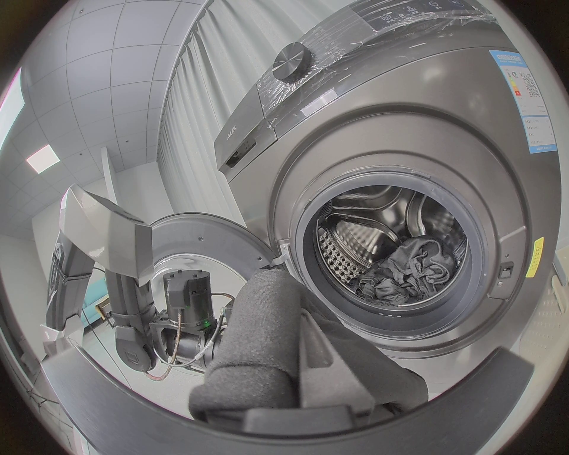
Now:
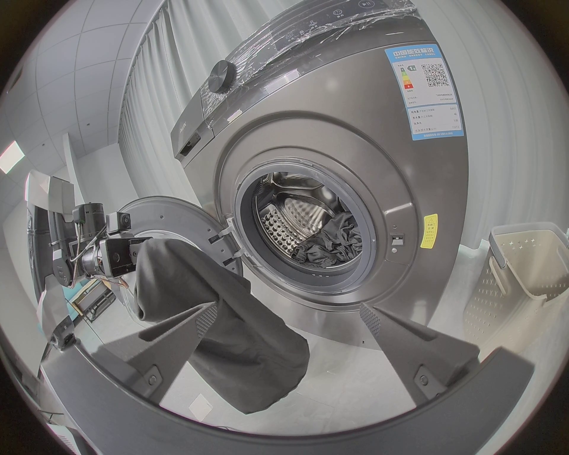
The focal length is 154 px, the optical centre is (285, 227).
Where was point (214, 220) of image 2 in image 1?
[265, 246]
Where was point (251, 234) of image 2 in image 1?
[309, 264]
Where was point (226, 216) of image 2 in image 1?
[279, 241]
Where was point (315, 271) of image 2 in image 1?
[385, 310]
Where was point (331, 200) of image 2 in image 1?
[393, 223]
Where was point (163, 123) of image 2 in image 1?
[201, 143]
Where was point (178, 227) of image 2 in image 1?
[221, 253]
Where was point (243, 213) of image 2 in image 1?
[305, 238]
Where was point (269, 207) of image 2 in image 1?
[320, 231]
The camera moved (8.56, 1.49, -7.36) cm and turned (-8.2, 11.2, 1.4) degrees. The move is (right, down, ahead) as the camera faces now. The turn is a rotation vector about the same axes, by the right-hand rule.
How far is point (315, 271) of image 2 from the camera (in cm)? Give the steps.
Match in image 1: (385, 310)
Lens distortion: too large to triangulate
Estimated depth ≈ 43.0 cm
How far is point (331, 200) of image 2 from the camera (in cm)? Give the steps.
Match in image 1: (393, 223)
Lens distortion: too large to triangulate
Estimated depth ≈ 53.0 cm
